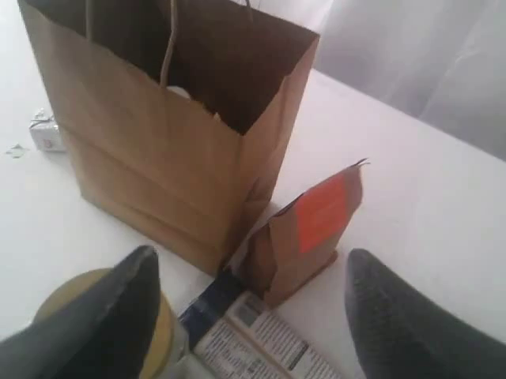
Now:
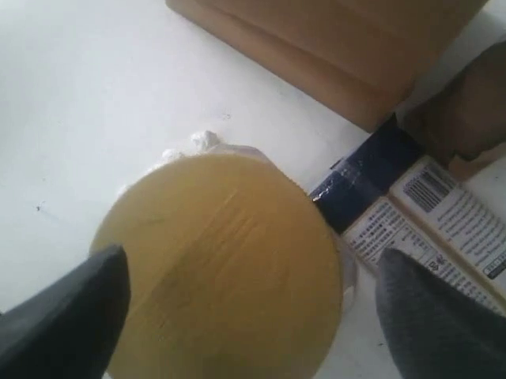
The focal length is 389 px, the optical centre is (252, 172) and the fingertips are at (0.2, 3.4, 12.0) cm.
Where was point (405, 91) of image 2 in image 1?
[231, 249]
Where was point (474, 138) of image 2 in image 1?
[266, 274]
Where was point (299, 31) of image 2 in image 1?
[163, 212]
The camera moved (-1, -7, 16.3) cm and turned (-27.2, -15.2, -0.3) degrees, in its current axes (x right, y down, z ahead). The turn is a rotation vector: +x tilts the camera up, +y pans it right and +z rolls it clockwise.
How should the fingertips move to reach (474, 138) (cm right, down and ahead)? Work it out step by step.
Match in image 1: (266, 274)
Lens distortion: small
With the camera's turn undone = (266, 274) rotated by (27.2, 15.2, 0.3) degrees = (374, 85)
Disparity in x = 374 - 474 = -100 px
Pixels from centre = 374 - 252 = 122 px
Depth = (focal length · move right - pixels from centre · move ahead) / disparity = (389 · (-1) - 122 · 16.3) / (-100) = (-389 - 1988.6) / (-100) = -2377.6 / (-100) = 23.8 cm
Right of the camera = (x - centre x) · depth / focal length = (474 - 252) · 23.8 / 389 = 13.6 cm
Down from the camera = (y - centre y) · depth / focal length = (138 - 172) · 23.8 / 389 = -2.1 cm
Offset = (right, down, depth) - fingertips = (13.6, -2.1, 23.8) - (0.2, 3.4, 12.0) = (13.4, -5.5, 11.8) cm
Between the fingers? no
